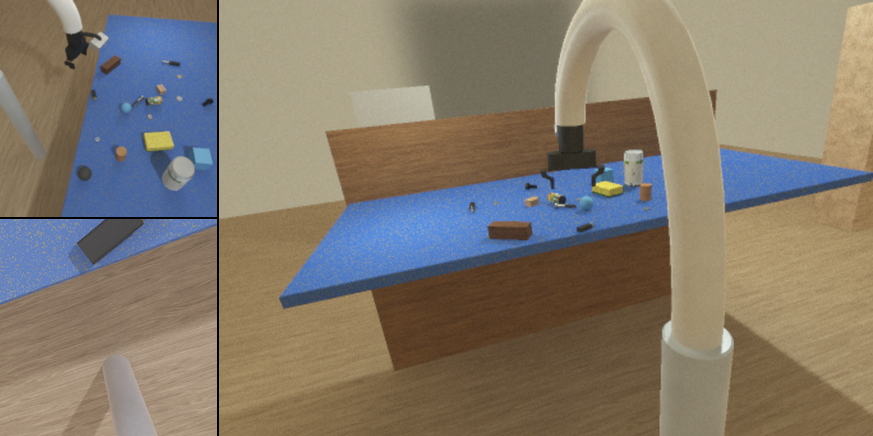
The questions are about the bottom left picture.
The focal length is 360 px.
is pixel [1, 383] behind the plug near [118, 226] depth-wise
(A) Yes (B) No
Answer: A
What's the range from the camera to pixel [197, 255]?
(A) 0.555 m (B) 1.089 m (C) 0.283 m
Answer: B
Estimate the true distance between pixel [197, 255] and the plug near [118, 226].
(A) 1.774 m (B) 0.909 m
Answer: B
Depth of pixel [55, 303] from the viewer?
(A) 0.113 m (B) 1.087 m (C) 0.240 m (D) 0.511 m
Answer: B
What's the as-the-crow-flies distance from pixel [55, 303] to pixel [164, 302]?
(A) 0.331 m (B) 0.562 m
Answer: A
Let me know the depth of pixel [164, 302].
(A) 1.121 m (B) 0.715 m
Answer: A
